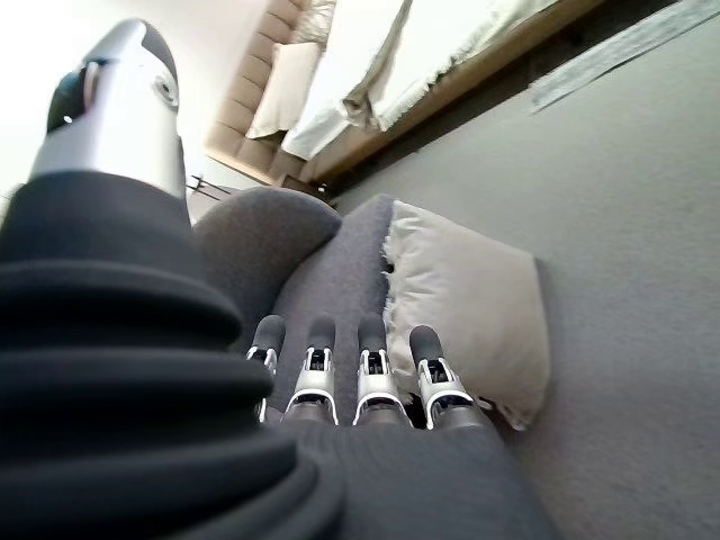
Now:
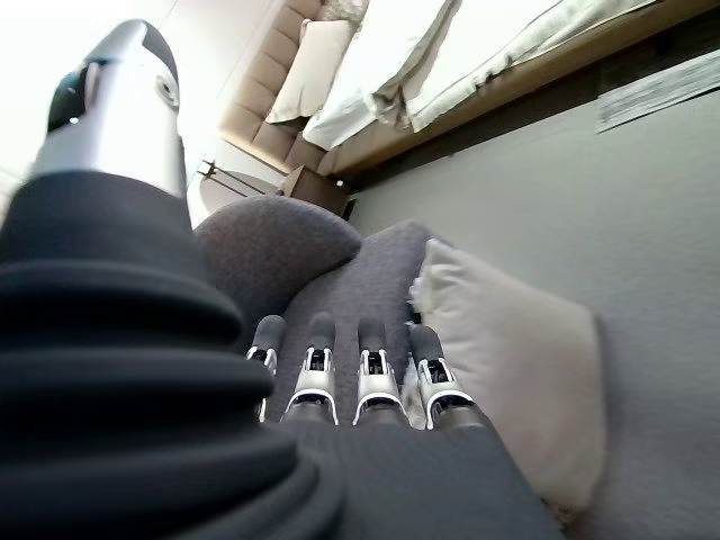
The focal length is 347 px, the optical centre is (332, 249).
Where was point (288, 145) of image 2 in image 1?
[270, 158]
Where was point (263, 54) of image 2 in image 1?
[240, 77]
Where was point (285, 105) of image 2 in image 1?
[264, 121]
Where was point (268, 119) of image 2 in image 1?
[249, 135]
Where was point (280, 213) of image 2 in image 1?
[269, 200]
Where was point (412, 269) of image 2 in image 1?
[384, 230]
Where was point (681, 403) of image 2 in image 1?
[605, 310]
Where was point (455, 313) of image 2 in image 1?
[417, 252]
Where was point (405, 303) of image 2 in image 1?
[380, 257]
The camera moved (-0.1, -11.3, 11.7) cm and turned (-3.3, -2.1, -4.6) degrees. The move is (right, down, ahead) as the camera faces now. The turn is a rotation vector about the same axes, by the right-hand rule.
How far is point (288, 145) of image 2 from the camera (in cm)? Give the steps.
In image 1: (270, 158)
Lens distortion: small
Without the rotation = (270, 158) rotated by (3.3, 2.1, 4.6) degrees = (290, 133)
Disparity in y = 133 - 145 = -12 px
Pixels from centre = 133 - 249 = -116 px
Depth = (focal length × move down - pixels from centre × move ahead) / disparity = (347 × (-11.3) - (-116) × 11.7) / (-12) = (-3921.1 - (-1357.2)) / (-12) = -2563.9 / (-12) = 213.7 cm
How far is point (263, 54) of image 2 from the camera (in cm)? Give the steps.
In image 1: (240, 77)
Lens distortion: small
Without the rotation = (240, 77) rotated by (3.3, 2.1, 4.6) degrees = (266, 46)
Disparity in y = 46 - 54 = -8 px, too small to triangulate
Estimated depth ≈ 205.2 cm
